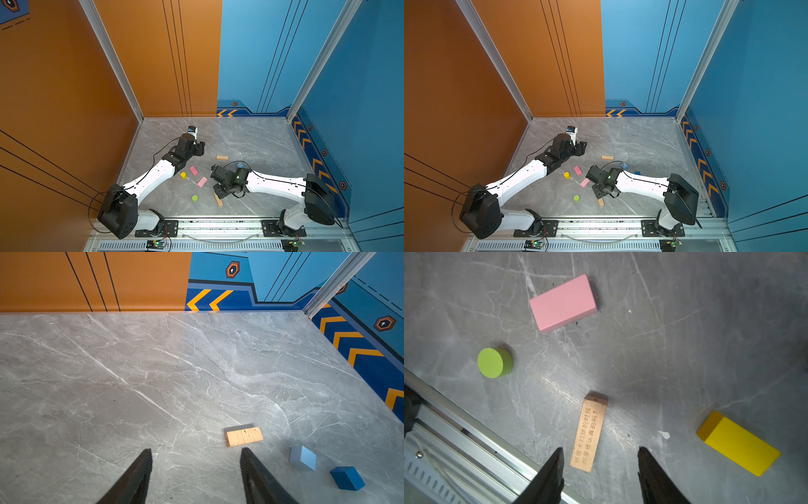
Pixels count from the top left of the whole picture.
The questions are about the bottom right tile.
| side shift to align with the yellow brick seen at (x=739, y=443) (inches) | right 5 |
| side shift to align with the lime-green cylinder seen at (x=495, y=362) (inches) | left 4 |
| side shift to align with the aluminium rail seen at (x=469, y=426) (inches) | left 7 |
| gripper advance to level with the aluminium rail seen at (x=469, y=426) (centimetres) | 8 |
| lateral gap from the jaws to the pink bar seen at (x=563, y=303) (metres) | left 0.03 |
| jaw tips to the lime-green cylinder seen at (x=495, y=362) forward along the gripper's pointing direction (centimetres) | 8 |
